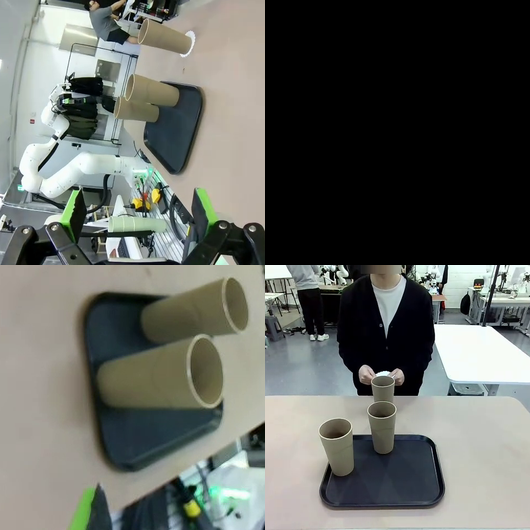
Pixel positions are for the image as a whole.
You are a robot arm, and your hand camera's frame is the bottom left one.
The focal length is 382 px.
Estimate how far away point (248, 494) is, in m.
0.951
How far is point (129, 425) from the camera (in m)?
0.548
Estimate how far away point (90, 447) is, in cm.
48.4
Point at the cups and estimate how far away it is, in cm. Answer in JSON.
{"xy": [159, 377], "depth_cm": 43.6}
